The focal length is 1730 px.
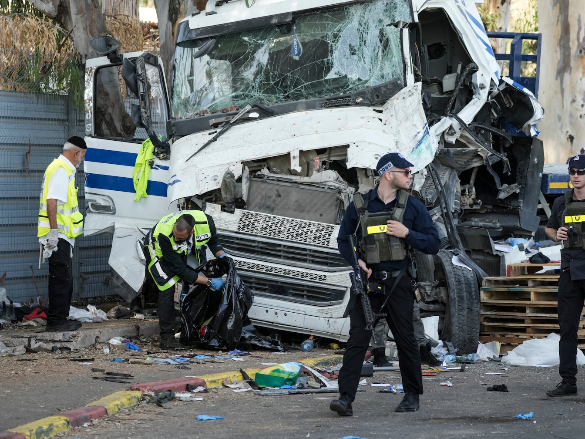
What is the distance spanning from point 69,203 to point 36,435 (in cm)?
757

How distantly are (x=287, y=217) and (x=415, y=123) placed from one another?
1.45m

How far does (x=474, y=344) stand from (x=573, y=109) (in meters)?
22.0

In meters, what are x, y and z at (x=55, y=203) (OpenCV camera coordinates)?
(-2.22, -0.15, 16.21)

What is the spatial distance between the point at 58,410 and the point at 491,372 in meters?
5.63

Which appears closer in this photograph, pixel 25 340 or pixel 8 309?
pixel 25 340

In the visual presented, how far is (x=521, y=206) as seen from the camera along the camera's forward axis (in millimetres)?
19835

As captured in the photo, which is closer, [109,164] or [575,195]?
[575,195]

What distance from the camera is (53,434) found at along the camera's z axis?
9.58 meters

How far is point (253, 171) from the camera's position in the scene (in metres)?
16.3

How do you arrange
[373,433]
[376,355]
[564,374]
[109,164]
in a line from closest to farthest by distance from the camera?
[373,433] → [564,374] → [376,355] → [109,164]

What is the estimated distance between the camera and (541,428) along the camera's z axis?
10.3 meters

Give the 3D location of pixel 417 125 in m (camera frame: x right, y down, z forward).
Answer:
(1.13, -0.86, 15.69)

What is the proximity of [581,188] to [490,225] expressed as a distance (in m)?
5.82

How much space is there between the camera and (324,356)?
1551cm

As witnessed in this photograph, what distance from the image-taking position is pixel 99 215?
1818 cm

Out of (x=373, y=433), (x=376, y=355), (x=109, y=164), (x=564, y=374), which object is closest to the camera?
(x=373, y=433)

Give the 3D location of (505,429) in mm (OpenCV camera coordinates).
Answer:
(1265, 1245, 10264)

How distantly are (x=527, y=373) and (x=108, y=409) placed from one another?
17.5 feet

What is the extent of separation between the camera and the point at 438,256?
16551 millimetres

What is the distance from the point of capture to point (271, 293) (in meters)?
15.9

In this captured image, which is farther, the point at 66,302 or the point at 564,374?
the point at 66,302

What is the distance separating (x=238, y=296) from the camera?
1555 centimetres
